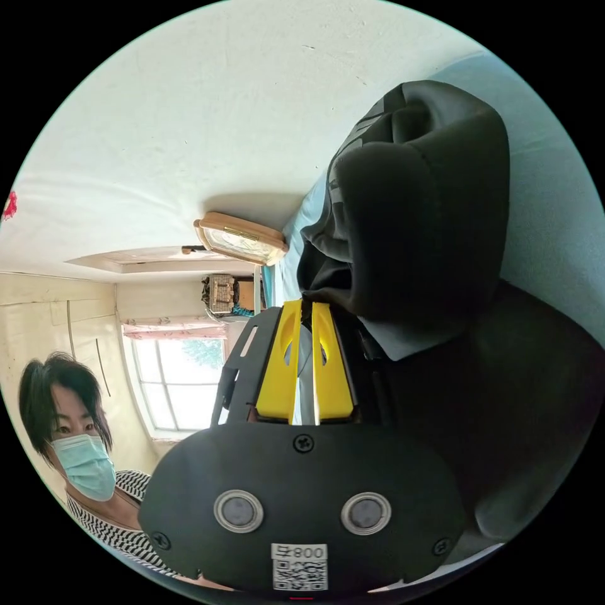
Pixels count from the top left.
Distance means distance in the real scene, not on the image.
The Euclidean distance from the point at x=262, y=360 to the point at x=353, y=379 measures 4 centimeters.
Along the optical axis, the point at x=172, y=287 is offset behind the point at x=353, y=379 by 200 centimeters.
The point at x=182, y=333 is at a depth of 215 centimeters.
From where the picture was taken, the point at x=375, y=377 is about 7 centimeters away.
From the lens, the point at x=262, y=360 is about 8 centimeters away.
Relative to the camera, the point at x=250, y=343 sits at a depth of 9 centimeters.
